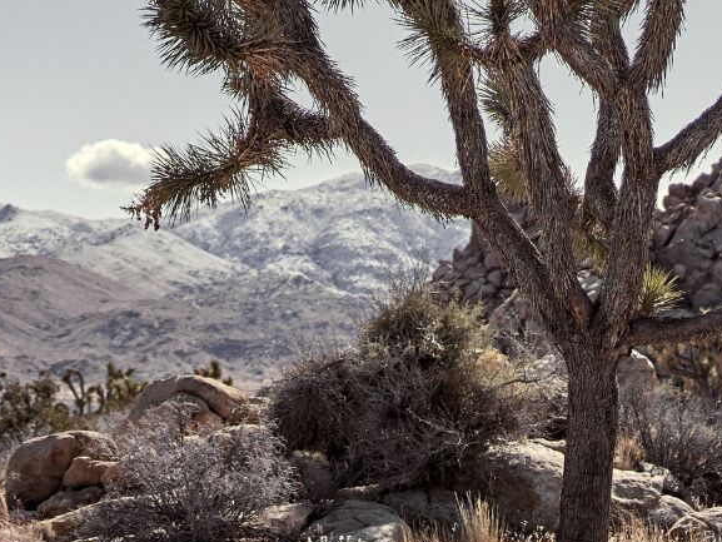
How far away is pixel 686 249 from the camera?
157 ft

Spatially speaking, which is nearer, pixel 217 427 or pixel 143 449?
pixel 143 449

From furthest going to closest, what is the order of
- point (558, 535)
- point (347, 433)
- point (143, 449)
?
point (347, 433) → point (143, 449) → point (558, 535)

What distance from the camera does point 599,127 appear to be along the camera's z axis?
9.53 metres

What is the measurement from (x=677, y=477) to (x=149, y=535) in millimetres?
7983

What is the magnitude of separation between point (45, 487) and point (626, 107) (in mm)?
10224

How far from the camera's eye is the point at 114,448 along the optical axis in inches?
657

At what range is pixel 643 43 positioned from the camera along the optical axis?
917 centimetres

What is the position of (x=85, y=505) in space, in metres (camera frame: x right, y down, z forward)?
(-3.30, 2.81, 15.94)

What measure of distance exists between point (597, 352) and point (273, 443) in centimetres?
660

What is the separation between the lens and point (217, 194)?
891 centimetres

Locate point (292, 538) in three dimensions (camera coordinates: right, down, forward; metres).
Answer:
(-0.72, 2.69, 13.68)

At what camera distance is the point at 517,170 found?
11032 millimetres

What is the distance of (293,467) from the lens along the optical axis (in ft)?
50.6

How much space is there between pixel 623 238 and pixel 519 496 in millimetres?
7029

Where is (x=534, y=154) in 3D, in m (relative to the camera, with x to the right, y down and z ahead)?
(1.10, -0.77, 9.12)

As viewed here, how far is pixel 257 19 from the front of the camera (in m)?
9.14

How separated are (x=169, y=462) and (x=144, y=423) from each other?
3.91 m

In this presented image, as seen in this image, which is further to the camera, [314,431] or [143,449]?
[314,431]

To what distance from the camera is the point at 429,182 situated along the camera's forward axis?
364 inches

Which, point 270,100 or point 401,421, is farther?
point 401,421

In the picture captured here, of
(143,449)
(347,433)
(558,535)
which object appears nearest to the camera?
(558,535)

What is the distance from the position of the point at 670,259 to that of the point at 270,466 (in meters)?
35.4
